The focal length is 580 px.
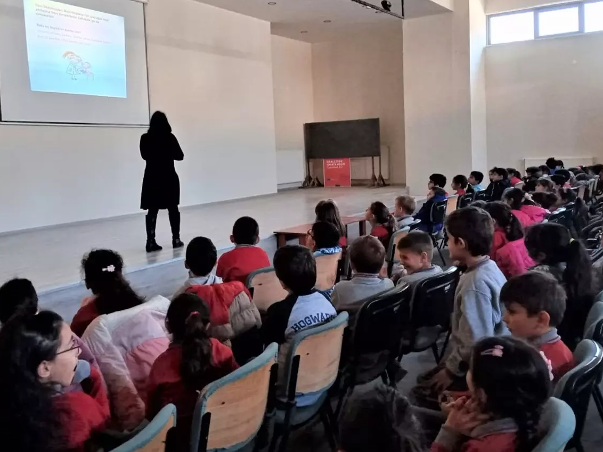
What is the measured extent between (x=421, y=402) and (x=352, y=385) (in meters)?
0.28

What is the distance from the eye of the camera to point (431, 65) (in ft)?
35.8

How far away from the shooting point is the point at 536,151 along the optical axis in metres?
11.2

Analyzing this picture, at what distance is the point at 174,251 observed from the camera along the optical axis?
18.1ft

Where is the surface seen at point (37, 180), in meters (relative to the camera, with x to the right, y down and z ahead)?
(-3.33, -0.57, 7.37)

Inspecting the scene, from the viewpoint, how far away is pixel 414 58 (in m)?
11.1

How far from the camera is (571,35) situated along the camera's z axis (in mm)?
10586

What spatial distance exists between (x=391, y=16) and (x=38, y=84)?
662 cm

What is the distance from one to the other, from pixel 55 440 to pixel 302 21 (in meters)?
10.7

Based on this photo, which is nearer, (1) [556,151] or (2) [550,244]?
(2) [550,244]

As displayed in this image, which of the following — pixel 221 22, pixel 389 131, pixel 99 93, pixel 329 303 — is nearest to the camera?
pixel 329 303

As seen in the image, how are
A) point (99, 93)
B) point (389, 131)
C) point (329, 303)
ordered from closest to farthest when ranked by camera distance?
point (329, 303) < point (99, 93) < point (389, 131)

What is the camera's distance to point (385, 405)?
3.17 ft

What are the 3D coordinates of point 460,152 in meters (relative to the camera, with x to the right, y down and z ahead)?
(2.99, -1.38, 10.94)

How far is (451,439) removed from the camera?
4.40 ft

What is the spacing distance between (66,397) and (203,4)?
29.8ft

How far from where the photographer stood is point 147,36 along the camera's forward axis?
8660mm

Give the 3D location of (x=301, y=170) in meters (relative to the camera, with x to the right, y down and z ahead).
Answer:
(-0.01, -1.29, 13.49)

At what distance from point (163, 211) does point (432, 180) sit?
13.8ft

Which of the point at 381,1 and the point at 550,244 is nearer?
the point at 550,244

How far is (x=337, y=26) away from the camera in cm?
1185

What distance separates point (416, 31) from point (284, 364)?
1019 cm
